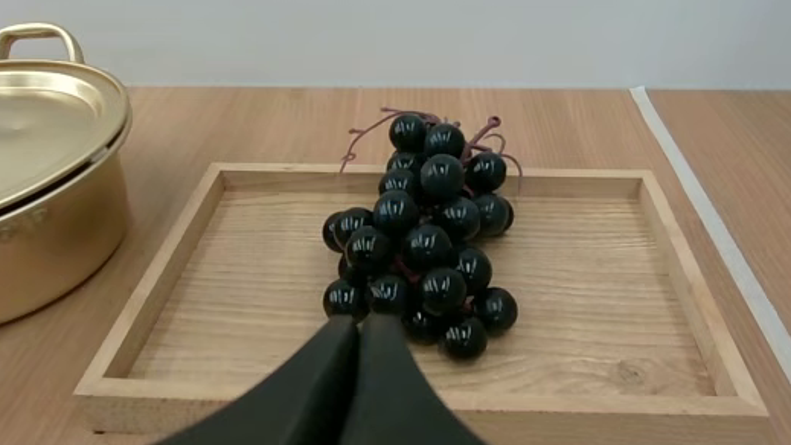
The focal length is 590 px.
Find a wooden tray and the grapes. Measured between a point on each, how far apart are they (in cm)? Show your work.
Wooden tray: at (608, 314), depth ≈ 27.3 cm
Grapes: at (424, 238), depth ≈ 25.0 cm
Offset in the image plane ≈ 9.3 cm
Depth offset = 27.3 - 25.0 = 2.3 cm
Straight-line distance = √(offset in the image plane² + depth offset²) = √(9.3² + 2.3²) = 9.6 cm
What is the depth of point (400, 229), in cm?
25.5
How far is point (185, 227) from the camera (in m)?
0.303
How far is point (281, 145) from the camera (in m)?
0.411
